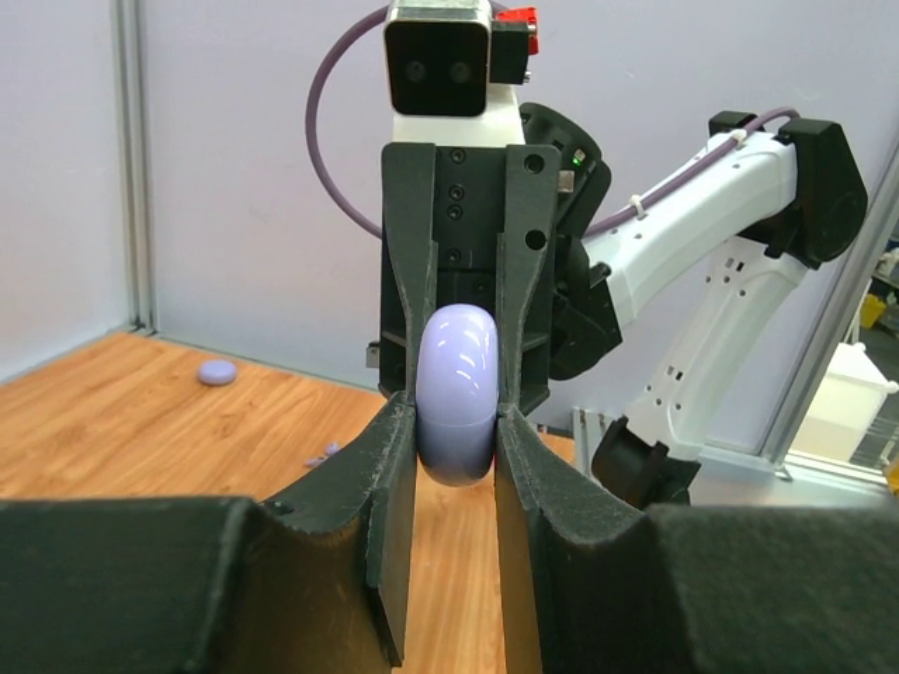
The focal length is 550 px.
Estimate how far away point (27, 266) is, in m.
0.70
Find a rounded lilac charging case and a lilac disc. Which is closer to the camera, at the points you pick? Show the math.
Rounded lilac charging case: pixel (457, 385), depth: about 12.6 cm
Lilac disc: pixel (217, 372), depth: about 74.6 cm
Compare the depths: 12.6 < 74.6
Answer: rounded lilac charging case
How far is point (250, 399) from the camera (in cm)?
72.9
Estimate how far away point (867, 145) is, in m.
0.66
